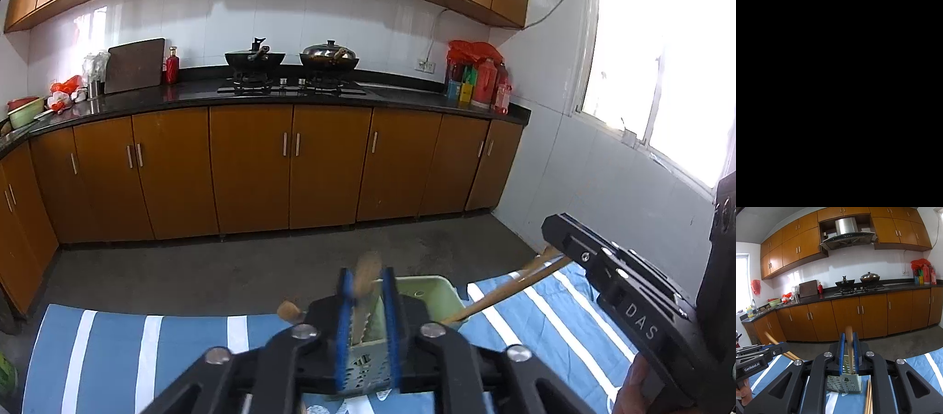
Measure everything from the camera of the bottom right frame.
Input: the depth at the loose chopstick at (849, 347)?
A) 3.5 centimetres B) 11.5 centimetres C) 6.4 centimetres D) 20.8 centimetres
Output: B) 11.5 centimetres
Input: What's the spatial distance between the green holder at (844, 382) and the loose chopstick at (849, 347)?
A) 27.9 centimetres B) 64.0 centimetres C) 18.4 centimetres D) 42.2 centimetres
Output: C) 18.4 centimetres
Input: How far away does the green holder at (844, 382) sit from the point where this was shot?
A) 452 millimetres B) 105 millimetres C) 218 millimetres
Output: C) 218 millimetres
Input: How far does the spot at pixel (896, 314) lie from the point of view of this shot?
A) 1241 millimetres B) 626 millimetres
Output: A) 1241 millimetres
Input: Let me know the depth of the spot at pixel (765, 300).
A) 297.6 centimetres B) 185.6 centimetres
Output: B) 185.6 centimetres
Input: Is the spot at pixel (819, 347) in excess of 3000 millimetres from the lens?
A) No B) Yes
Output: A) No
